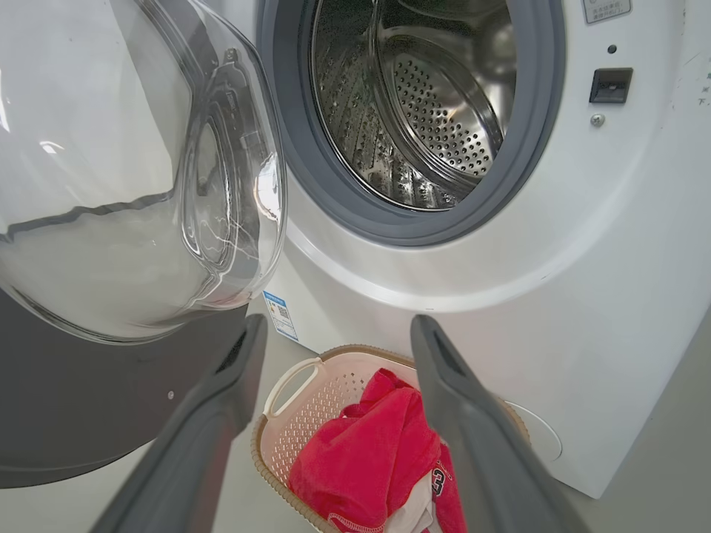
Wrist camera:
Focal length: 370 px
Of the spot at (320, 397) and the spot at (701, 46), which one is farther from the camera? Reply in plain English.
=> In terms of distance to the camera, between the spot at (701, 46) and the spot at (320, 397) the larger belongs to the spot at (320, 397).
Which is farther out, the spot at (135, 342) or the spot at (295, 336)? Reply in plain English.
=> Of the spot at (135, 342) and the spot at (295, 336), the one farther from the camera is the spot at (295, 336).
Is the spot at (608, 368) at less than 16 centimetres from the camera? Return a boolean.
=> False
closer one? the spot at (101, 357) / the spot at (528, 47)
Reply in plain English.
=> Weighing the spot at (101, 357) against the spot at (528, 47) for camera distance, the nearer is the spot at (101, 357).
